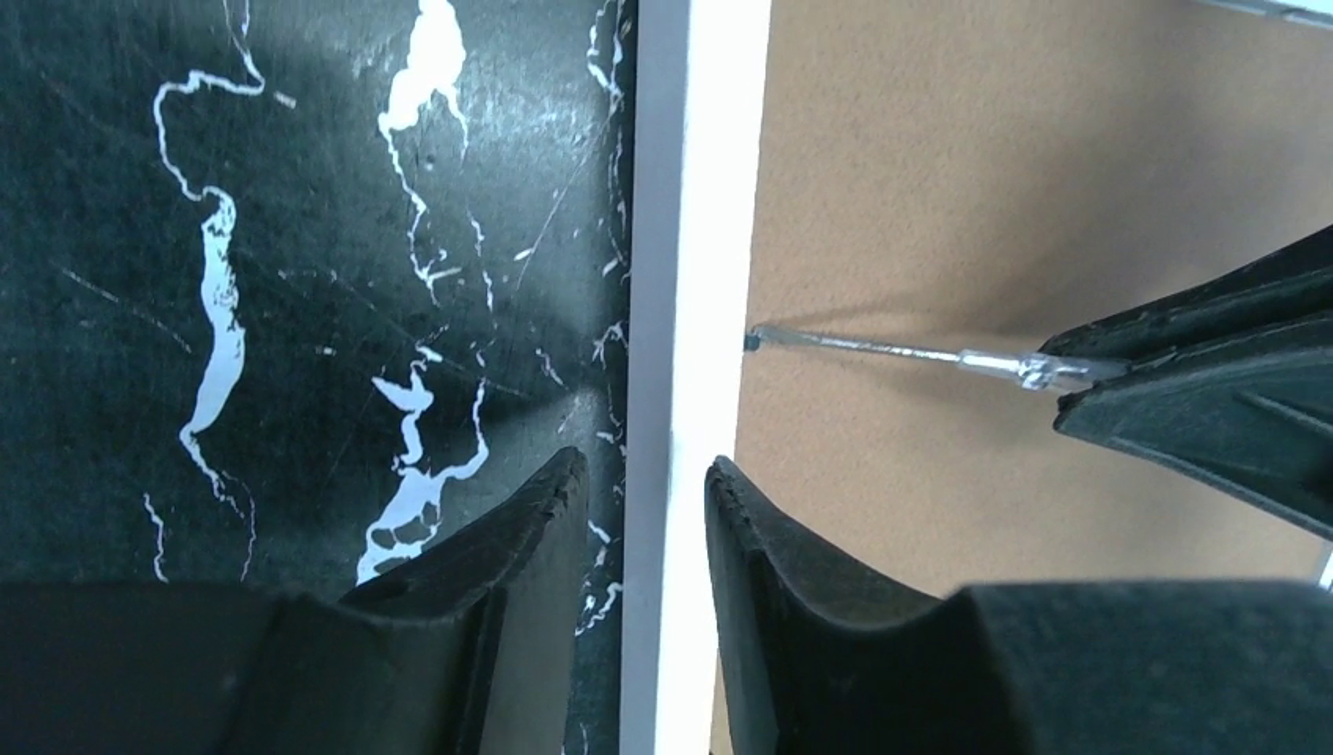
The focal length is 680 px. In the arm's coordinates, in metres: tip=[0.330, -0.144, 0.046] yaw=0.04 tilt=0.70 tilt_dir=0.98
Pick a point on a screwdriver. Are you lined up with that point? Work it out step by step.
Screwdriver: at (1039, 370)
Going straight down, the gripper lands at: (593, 418)
Offset right in the image ≈ 0.096 m
Offset up in the image ≈ 0.015 m
Image right, in the arm's axes = (cos(yaw), sin(yaw)) = (cos(0.04), sin(0.04)) = (0.999, 0.040)
Image up, in the arm's axes = (-sin(yaw), cos(yaw)) = (-0.040, 0.999)
Move = offset right · image right + offset up · image up = 0.096 · (0.999, 0.040) + 0.015 · (-0.040, 0.999) = (0.095, 0.019) m
Target = tip + move = (0.330, -0.144) + (0.095, 0.019) = (0.425, -0.125) m
Length of the move = √(0.095² + 0.019²) = 0.097 m
Lined up (within 0.02 m)? 0.097 ≥ 0.02, so no
